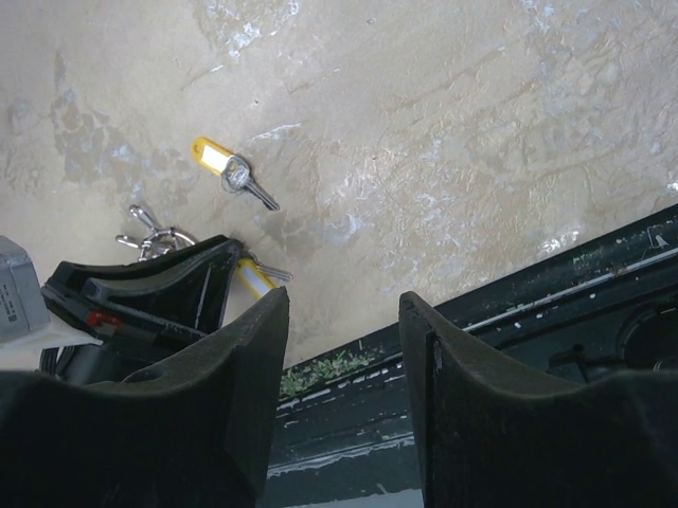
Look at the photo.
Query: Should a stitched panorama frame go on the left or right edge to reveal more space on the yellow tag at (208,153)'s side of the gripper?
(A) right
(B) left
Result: B
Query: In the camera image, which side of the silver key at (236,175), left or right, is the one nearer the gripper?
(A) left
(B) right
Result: B
